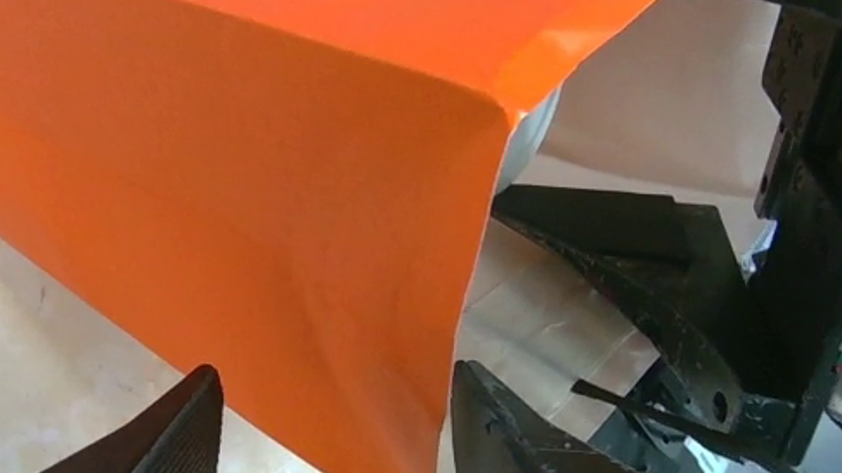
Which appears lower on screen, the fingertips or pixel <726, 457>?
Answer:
Pixel <726, 457>.
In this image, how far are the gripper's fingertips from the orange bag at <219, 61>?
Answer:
Around 6.4 cm.
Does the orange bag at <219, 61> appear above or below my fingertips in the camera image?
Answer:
Above.
